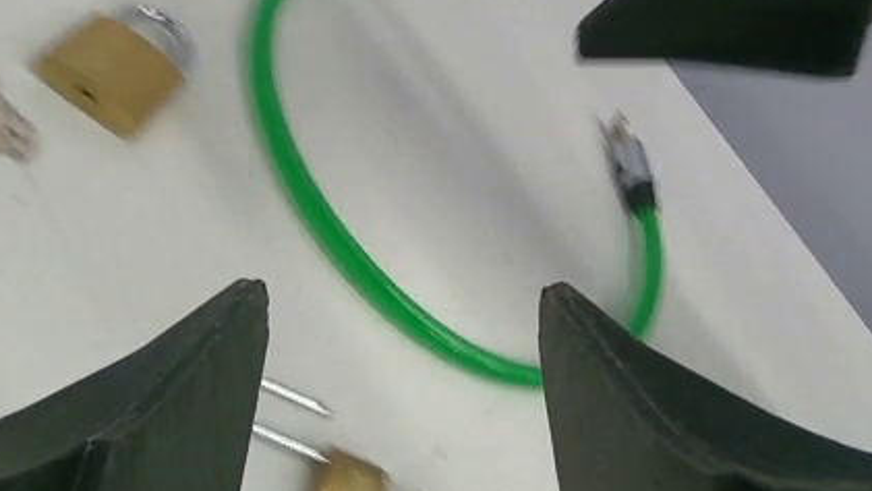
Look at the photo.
To grasp the brass padlock at <117, 67>, the gripper must open about 0.05 m.
The brass padlock at <117, 67> appears at a camera distance of 0.33 m.
